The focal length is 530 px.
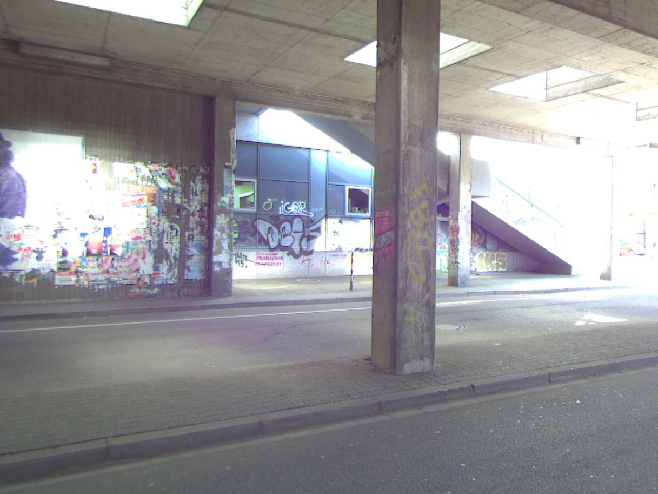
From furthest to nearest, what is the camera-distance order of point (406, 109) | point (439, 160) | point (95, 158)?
1. point (439, 160)
2. point (95, 158)
3. point (406, 109)

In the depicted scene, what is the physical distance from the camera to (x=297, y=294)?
12.6 metres

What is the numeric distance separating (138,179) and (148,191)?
0.33m

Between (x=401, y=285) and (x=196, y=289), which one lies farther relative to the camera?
(x=196, y=289)

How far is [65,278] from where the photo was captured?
11698 mm

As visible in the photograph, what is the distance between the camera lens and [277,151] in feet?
56.0

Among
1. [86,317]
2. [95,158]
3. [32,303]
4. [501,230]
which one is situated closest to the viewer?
[86,317]

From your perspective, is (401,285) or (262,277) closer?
(401,285)

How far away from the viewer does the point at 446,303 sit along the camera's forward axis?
11312 mm

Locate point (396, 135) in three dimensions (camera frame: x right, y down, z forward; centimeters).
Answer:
(66, -105, 514)

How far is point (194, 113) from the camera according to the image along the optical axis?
12596 mm

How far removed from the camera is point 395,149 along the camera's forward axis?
5.18m

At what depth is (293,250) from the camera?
17.4m

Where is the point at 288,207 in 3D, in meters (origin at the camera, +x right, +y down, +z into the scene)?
(-1.23, -1.22, 17.28)

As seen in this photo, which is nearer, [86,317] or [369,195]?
[369,195]

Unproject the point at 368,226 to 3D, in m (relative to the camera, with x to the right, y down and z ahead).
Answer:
(0.42, -0.20, 5.53)

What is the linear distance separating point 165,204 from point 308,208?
19.3ft

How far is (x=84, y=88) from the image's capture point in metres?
11.7

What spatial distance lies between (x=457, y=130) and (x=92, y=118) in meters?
9.49

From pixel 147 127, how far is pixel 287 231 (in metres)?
6.10

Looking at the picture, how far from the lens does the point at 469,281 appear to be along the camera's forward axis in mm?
15801

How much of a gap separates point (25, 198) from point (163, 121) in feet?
10.0

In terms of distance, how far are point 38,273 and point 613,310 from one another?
11.5 m
